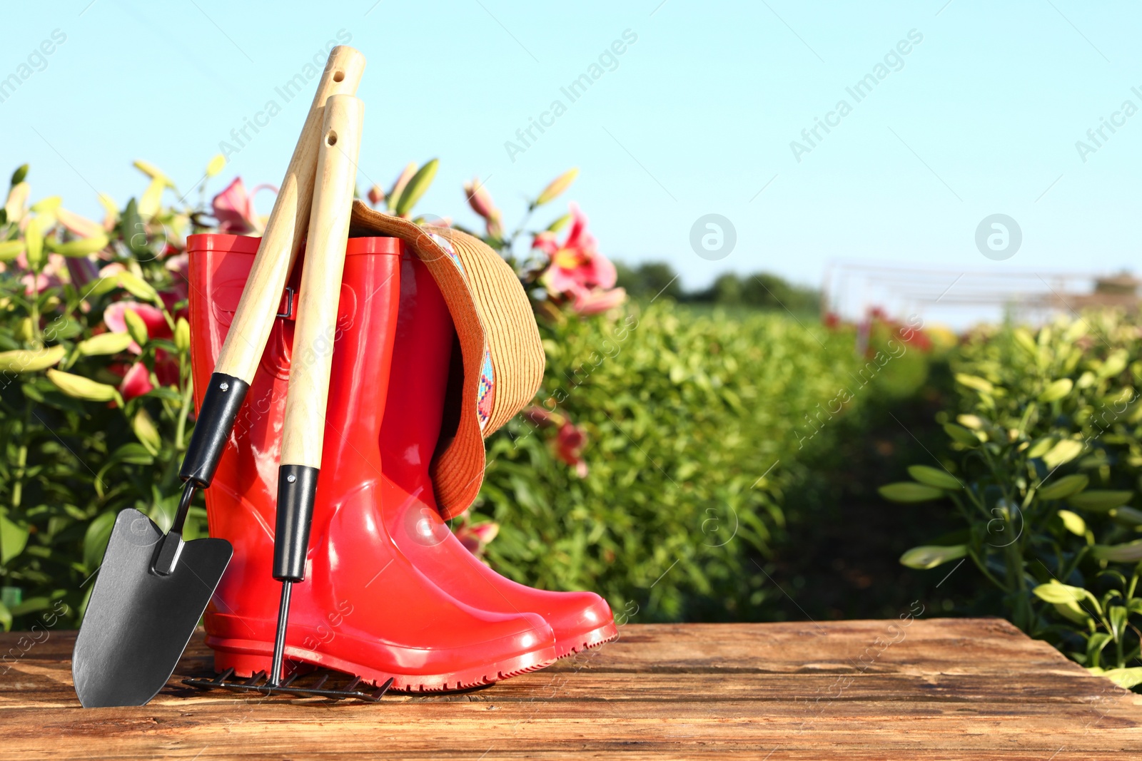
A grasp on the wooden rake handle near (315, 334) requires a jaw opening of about 3.0 centimetres.
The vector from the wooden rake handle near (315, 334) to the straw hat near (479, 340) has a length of 12.9 centimetres.
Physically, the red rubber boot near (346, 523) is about 36.9 centimetres in length.
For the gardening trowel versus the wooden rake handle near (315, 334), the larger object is the gardening trowel.
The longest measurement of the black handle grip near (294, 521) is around 8.2 centimetres.
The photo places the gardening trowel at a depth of 88.3 centimetres.
